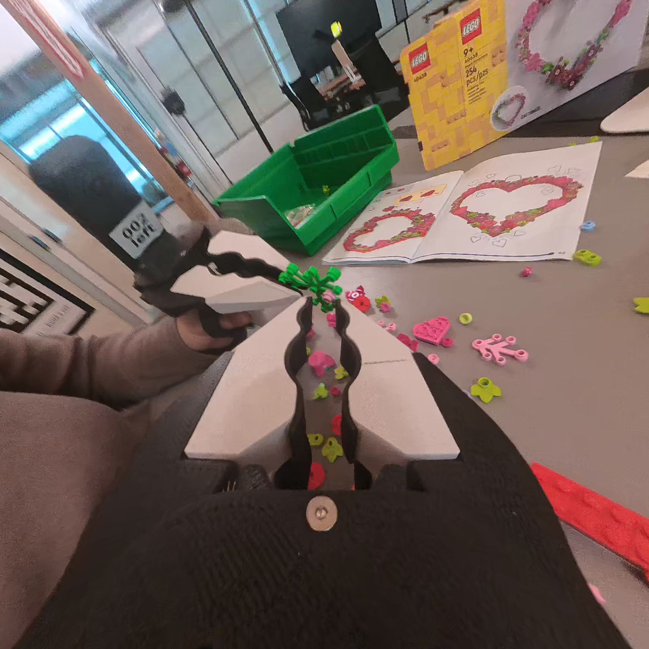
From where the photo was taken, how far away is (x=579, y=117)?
0.995ft

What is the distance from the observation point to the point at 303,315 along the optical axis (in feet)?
0.399

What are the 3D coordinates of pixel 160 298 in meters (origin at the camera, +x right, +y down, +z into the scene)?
(-0.118, -0.019, 0.196)

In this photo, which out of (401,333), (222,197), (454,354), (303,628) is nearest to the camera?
(303,628)

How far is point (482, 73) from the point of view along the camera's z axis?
31.4 cm

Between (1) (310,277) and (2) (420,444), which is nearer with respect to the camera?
(2) (420,444)

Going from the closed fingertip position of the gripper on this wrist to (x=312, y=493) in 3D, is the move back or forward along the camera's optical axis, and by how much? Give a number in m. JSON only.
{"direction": "back", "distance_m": 0.100}

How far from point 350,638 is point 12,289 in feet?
3.743

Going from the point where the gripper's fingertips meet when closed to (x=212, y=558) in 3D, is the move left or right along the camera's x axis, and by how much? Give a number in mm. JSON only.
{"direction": "left", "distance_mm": 18}

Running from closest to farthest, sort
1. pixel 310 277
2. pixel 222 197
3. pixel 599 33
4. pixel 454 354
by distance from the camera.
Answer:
pixel 310 277
pixel 454 354
pixel 599 33
pixel 222 197

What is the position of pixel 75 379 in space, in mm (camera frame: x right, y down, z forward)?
(-289, 64, 317)

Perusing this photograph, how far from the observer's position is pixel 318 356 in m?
0.234

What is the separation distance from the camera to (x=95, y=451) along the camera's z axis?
0.222m

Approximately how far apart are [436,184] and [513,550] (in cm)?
39.5

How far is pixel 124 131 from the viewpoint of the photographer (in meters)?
2.189

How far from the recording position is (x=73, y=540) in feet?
0.557

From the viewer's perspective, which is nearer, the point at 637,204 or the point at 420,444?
the point at 420,444

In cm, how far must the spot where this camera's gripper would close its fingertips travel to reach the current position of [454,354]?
10.3

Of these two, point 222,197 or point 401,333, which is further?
point 222,197

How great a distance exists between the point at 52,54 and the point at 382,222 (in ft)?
9.887

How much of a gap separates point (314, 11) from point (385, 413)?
21.870ft

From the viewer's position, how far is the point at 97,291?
271.6cm

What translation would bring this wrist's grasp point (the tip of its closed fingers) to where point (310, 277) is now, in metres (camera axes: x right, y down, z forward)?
(-0.007, -0.012, -0.009)

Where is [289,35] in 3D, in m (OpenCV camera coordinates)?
(-0.578, -4.764, 4.497)

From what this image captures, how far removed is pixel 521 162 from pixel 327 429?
1.099 feet

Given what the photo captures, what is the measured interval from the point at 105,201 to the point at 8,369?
23.1 cm

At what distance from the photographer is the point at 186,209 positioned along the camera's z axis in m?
2.615
